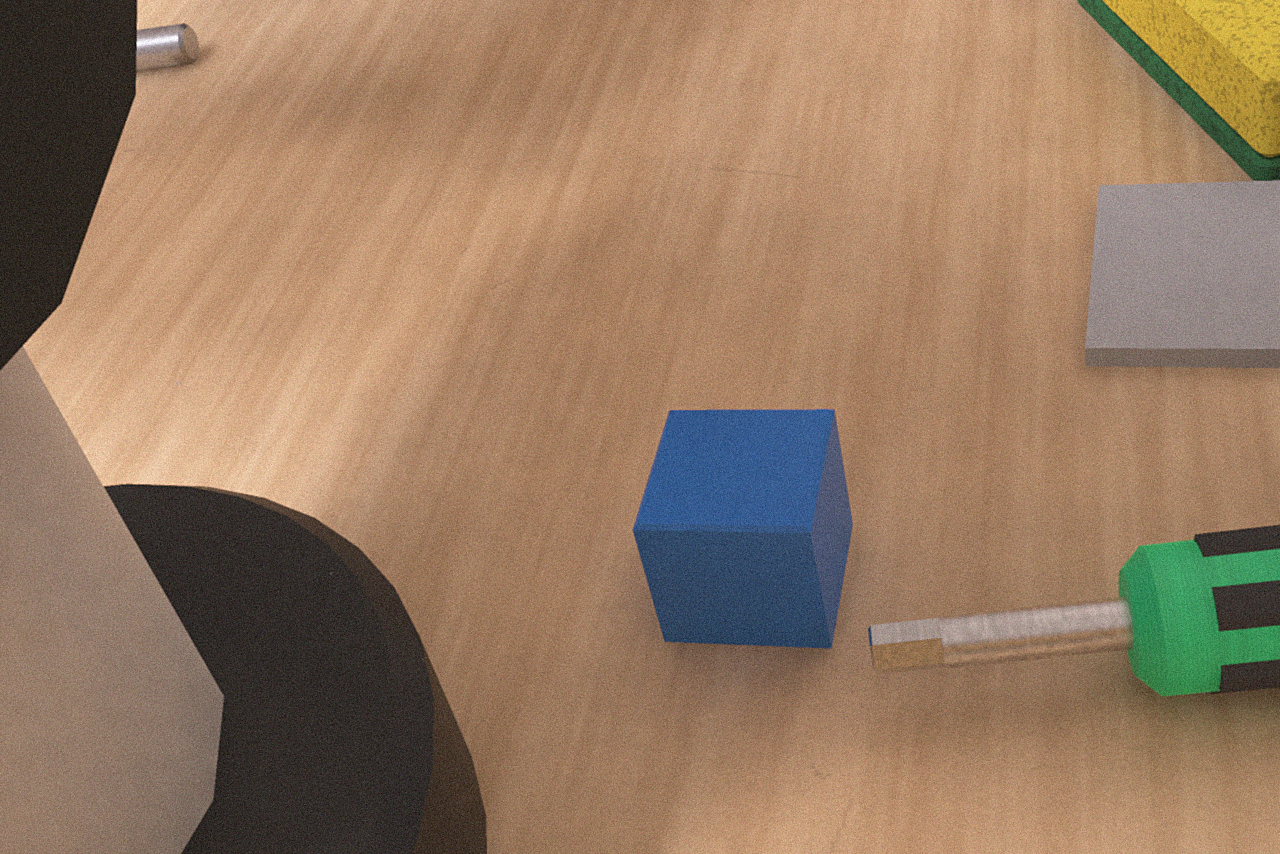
The difference in camera distance, the block at pixel 746,527 minus the point at 34,86, is 9 centimeters.
Of the point at 228,509 and the point at 220,843, the one farther from the camera is the point at 228,509.
Of the point at 466,768 and the point at 272,2, the one with the larger depth is the point at 272,2.
Relative to the camera, the point at 737,606 sits at a depth of 24 centimeters.
